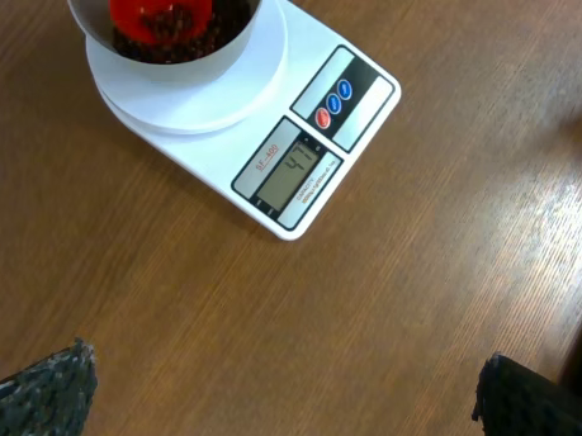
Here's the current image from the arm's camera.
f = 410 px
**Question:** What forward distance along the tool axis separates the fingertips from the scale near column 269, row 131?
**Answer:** 9.0 inches.

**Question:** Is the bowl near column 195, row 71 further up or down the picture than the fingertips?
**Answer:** Up.

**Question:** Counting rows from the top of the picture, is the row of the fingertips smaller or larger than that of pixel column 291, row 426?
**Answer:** Smaller.

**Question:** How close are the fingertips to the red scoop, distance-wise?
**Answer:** 9.6 inches.

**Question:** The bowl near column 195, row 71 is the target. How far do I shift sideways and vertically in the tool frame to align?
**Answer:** Left 2.4 inches; up 1.9 inches.

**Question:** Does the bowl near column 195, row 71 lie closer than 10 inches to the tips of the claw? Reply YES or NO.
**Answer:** YES.

